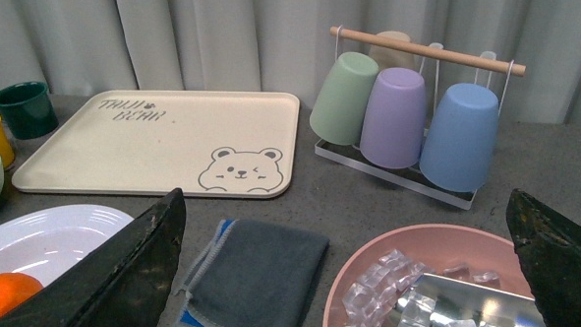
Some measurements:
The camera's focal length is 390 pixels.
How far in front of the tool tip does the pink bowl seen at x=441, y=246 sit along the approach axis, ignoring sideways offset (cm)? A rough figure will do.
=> approximately 16 cm
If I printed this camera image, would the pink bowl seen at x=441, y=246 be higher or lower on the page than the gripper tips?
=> lower
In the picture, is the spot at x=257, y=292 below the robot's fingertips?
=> yes
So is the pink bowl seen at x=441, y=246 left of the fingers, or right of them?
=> right
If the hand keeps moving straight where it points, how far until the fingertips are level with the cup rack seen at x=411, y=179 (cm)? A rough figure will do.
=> approximately 33 cm
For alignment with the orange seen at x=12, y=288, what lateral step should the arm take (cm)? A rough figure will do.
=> 26 cm to the left
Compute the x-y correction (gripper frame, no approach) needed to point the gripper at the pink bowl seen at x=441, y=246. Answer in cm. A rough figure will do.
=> 11 cm to the right, 20 cm down
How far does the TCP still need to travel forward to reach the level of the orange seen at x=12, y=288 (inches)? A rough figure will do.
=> approximately 5 in
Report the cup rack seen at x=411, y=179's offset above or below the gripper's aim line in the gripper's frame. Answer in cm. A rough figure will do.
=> 27 cm down
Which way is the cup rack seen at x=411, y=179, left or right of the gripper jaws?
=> right
